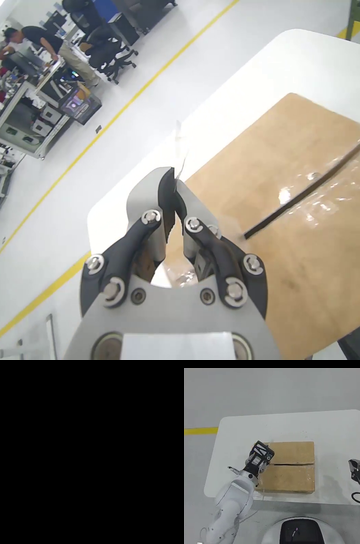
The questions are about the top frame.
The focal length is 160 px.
Q: Pick the farther one: point (97, 120) or point (63, 216).
A: Point (97, 120)
Q: How far away from the viewer does point (6, 176) sit?
A: 358 cm
Q: Based on this photo, what's the distance between point (63, 216) and point (36, 42)?
A: 280 cm
Q: Which of point (76, 20) and point (94, 85) is at the greater distance from the camera?
A: Point (94, 85)
Q: How far would I have to move to get from point (109, 143) to point (97, 120) in a straight line?
A: 72 cm
Q: farther from camera: point (109, 143) than point (36, 42)?
A: Nope
